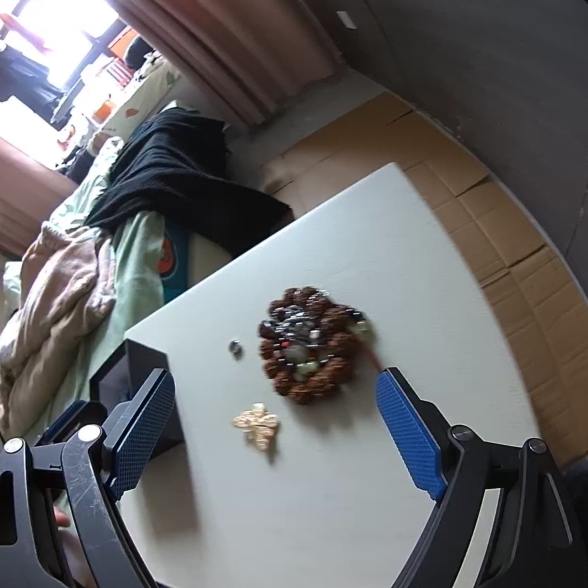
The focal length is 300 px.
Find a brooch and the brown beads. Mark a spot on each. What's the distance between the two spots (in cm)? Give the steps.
Brooch: at (257, 426), depth: about 22.2 cm
Brown beads: at (310, 347), depth: about 21.5 cm
Gap across the image: about 7.9 cm
Depth gap = 22.2 - 21.5 = 0.7 cm
Distance = sqrt(gap across the image^2 + depth gap^2) = sqrt(7.9^2 + 0.7^2) = 7.9 cm
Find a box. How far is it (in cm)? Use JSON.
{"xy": [143, 366], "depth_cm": 28.8}
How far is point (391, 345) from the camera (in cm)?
18.7
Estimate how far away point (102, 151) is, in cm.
116.8
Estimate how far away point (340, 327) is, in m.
0.196
